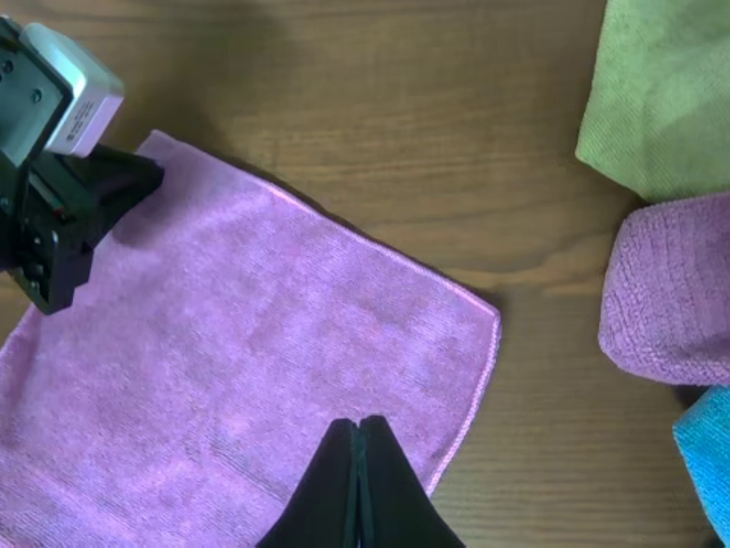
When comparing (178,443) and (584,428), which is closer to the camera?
(584,428)

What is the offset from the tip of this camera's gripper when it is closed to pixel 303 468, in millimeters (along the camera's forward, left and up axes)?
(206, 35, -84)

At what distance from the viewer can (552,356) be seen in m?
0.292

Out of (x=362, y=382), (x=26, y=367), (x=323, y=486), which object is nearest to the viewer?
(x=323, y=486)

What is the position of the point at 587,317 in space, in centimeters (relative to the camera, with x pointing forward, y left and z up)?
(29.3, -13.1, -2.5)

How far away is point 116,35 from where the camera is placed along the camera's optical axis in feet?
1.173

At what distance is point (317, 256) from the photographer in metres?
0.313

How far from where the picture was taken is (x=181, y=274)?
0.325 metres

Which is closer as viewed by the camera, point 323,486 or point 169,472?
point 323,486

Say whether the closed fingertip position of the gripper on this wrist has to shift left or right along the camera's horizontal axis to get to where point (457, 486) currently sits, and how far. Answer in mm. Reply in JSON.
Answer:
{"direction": "right", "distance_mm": 56}

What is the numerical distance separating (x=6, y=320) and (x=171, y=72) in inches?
8.31

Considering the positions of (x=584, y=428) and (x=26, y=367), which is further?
(x=26, y=367)

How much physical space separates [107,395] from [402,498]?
0.315m

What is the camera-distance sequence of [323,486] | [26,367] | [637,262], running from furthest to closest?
1. [26,367]
2. [637,262]
3. [323,486]

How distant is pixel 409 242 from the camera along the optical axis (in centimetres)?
31.2

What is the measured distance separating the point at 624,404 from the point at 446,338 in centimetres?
10.6

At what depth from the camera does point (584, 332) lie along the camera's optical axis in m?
0.292

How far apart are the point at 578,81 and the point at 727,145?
0.297ft

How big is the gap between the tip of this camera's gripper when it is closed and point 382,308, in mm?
212

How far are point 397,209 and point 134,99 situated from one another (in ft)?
0.682

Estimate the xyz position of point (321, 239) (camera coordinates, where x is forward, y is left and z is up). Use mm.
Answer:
(313, 28, 22)

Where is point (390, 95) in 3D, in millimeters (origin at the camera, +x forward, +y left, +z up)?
(325, -16, 118)

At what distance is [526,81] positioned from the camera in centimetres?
31.5

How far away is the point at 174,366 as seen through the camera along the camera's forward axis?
12.52 inches

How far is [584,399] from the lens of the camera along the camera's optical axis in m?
0.287

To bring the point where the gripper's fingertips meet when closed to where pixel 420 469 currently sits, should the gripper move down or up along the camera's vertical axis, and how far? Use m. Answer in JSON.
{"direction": "down", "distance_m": 0.081}
